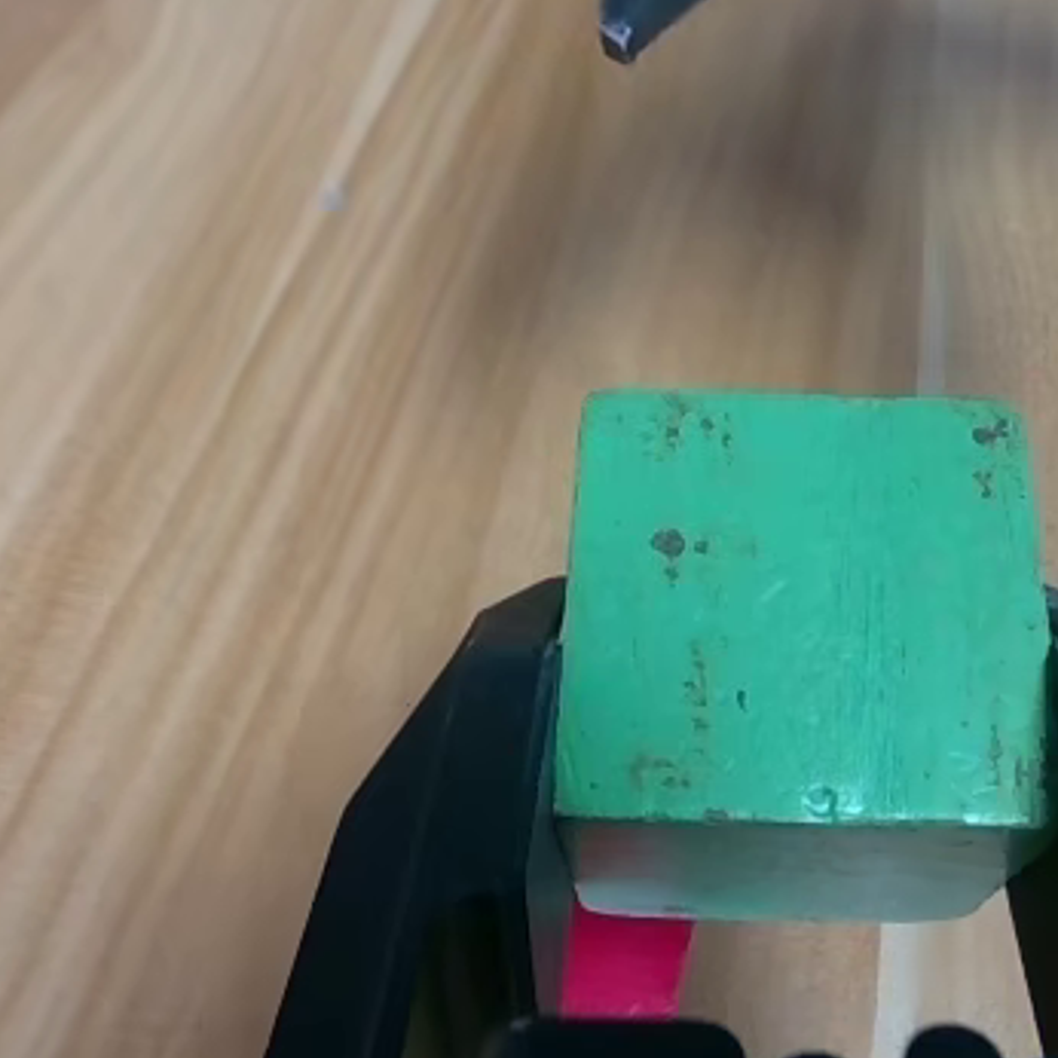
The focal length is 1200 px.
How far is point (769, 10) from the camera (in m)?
0.352
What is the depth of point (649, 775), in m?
0.095
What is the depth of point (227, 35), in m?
0.311
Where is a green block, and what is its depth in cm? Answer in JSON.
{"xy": [808, 634], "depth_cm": 10.2}
